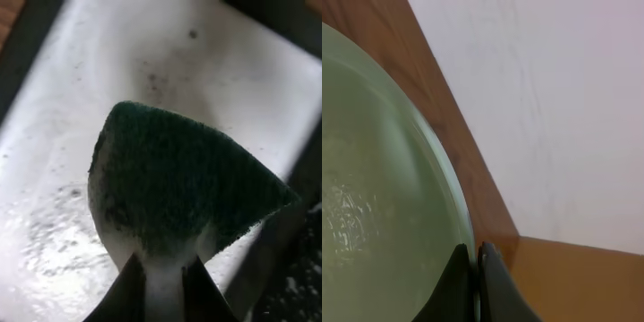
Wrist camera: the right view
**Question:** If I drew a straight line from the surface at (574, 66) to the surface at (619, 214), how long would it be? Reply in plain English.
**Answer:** That's roughly 400 mm.

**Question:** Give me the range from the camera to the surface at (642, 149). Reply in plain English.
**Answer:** Its depth is about 521 mm.

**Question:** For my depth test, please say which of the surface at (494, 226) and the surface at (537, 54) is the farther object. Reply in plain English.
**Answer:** My answer is the surface at (494, 226).

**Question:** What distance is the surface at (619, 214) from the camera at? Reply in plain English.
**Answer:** The camera is 683 mm from the surface at (619, 214).

